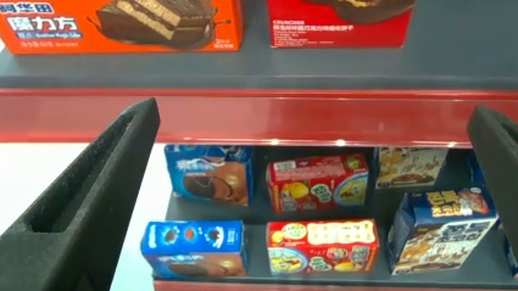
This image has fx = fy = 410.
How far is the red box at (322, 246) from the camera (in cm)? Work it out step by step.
Actual size ≈ 14.0 cm
Edge pixels: (268, 247), (378, 245)
Size in the image = √((378 − 268)² + (247 − 245)²) = 110 px
Distance from the camera = focal length × actual size / size in the image = 410 × 14.0 / 110 = 52.2 cm
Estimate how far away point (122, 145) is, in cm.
10.3
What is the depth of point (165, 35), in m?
0.276
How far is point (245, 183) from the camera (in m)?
0.618
